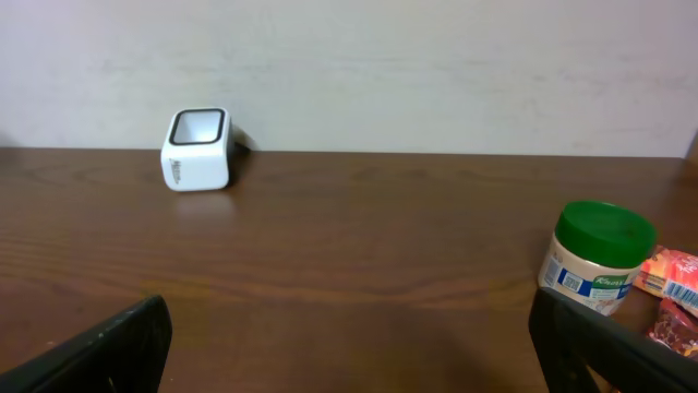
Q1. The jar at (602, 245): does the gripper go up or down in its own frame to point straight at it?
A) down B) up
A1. A

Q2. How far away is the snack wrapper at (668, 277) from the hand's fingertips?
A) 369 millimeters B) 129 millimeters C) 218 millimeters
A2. A

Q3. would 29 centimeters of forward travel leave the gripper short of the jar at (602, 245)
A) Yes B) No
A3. B

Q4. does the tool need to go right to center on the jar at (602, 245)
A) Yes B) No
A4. A

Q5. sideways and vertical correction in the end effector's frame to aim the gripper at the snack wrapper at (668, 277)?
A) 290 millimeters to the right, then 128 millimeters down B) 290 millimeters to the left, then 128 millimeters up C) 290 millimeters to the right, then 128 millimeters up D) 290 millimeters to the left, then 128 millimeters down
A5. A

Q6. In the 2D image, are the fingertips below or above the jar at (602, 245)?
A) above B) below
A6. B

